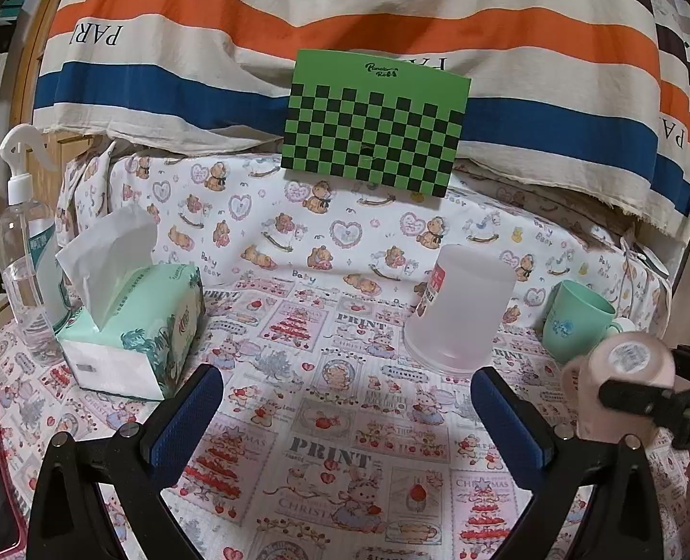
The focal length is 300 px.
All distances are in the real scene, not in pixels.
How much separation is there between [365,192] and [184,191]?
0.750ft

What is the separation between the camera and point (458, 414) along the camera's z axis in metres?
0.212

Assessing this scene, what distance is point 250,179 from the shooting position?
0.314 metres

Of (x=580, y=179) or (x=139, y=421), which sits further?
(x=580, y=179)

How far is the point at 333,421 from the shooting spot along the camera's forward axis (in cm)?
19.3

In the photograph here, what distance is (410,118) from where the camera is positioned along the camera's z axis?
0.805ft

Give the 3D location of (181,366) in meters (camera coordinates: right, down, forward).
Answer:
(-0.127, 0.067, 0.197)

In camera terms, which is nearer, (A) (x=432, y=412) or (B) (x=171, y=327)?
(B) (x=171, y=327)

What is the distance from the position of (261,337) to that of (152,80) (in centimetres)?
34.7

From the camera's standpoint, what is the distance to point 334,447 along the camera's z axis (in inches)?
6.80

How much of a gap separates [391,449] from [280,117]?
0.369 metres

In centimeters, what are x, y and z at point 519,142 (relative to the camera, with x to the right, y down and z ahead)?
(21.6, -17.0, 28.8)

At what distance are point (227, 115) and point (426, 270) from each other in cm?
31.0

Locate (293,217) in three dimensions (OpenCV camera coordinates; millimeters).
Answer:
(-59, -70, 324)

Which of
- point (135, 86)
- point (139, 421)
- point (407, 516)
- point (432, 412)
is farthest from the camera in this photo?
point (135, 86)

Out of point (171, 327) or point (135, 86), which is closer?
point (171, 327)

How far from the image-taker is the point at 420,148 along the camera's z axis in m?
0.259

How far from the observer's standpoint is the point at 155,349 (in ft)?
0.517

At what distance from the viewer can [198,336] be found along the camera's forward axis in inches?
9.59

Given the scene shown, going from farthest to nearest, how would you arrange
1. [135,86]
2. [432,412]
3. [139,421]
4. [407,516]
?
[135,86] → [432,412] → [139,421] → [407,516]

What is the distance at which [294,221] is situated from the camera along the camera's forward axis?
327 millimetres

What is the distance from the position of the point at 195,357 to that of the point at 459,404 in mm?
228

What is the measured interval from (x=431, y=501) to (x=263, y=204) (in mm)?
321
